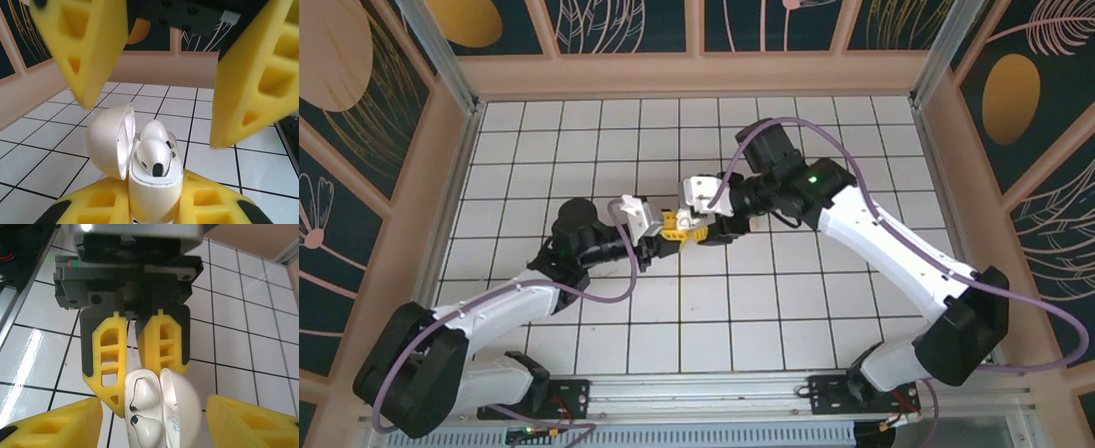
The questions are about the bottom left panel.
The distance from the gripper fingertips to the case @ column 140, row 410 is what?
0.4 inches.
